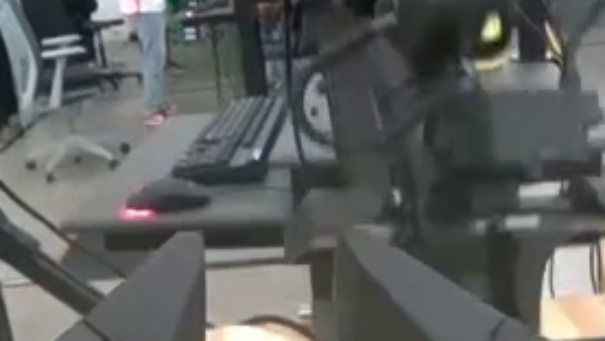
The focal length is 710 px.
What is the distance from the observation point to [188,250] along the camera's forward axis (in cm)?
9.4

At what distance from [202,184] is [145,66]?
3.782 meters

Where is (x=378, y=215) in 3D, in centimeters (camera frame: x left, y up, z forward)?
(-3.5, -2.1, 34.9)

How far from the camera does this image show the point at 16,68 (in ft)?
15.062

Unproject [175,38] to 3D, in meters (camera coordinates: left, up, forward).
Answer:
(0.885, 0.917, 4.799)

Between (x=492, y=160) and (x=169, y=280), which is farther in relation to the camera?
(x=492, y=160)

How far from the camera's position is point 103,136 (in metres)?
4.714

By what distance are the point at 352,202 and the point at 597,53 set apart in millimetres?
5869

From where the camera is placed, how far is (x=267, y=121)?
1.314 meters

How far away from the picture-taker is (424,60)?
14.50 inches

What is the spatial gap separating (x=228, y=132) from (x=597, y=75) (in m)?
4.494

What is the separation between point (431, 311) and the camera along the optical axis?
8.0 cm

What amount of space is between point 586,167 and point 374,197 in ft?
0.336

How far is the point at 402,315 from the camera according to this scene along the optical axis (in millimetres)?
80

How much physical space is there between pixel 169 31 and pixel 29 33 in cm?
95.3

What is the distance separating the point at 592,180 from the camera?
36.9 cm

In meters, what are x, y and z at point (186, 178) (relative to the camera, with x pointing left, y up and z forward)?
(0.185, -0.012, 1.102)

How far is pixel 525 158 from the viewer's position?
34.7cm

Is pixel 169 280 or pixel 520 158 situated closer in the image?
pixel 169 280
